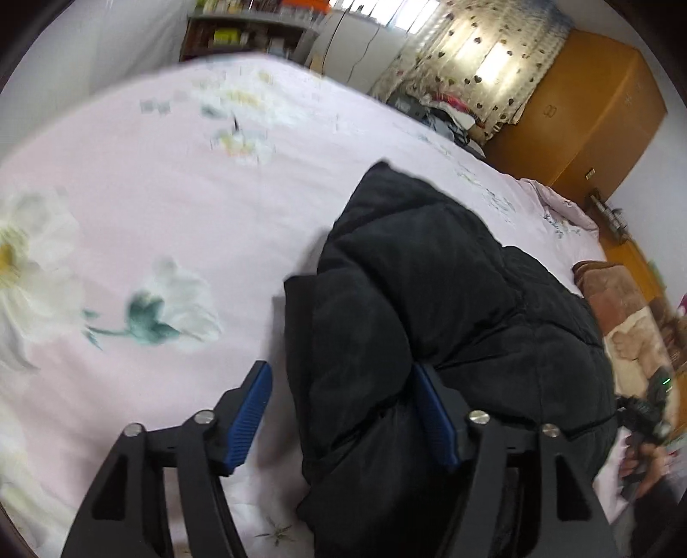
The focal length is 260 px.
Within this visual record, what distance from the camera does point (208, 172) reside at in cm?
20.8

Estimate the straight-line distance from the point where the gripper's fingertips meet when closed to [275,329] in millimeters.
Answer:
57

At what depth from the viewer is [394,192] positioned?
0.160 metres

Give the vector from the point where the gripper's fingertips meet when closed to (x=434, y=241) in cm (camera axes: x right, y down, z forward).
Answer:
(5.5, -6.5, 1.0)

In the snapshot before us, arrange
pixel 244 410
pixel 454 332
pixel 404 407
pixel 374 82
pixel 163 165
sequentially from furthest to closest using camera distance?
pixel 374 82 → pixel 163 165 → pixel 454 332 → pixel 404 407 → pixel 244 410

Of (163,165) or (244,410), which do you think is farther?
(163,165)

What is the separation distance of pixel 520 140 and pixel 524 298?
189.8 centimetres

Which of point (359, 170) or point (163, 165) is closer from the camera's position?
point (163, 165)

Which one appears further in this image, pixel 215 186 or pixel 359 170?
pixel 359 170

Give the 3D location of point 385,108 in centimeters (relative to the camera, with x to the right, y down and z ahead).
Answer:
(17.1, -68.6, 78.4)

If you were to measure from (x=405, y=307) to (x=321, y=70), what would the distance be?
1887 mm

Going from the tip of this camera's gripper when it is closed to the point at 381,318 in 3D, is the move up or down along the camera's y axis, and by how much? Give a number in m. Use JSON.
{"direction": "up", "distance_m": 0.025}

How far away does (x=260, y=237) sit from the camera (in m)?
0.202

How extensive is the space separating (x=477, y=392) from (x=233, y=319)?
14.6cm

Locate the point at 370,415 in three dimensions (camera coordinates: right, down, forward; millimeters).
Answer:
(13, 49, 99)

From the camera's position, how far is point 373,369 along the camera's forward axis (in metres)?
0.105

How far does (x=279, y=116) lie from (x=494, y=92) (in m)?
1.869

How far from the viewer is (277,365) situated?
0.516 ft

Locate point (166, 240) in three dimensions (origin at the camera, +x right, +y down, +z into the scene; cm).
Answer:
(-12.2, -3.9, 15.6)

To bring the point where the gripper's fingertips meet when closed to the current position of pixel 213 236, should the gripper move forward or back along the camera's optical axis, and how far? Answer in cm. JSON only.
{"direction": "forward", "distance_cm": 4.8}

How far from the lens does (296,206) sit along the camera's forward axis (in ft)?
0.794

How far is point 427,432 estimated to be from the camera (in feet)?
0.281

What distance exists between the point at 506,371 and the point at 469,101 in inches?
81.01

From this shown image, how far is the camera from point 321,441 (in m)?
0.093

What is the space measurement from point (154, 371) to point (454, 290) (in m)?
0.168

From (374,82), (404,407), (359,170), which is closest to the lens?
(404,407)

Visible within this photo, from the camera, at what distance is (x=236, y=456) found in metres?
0.063
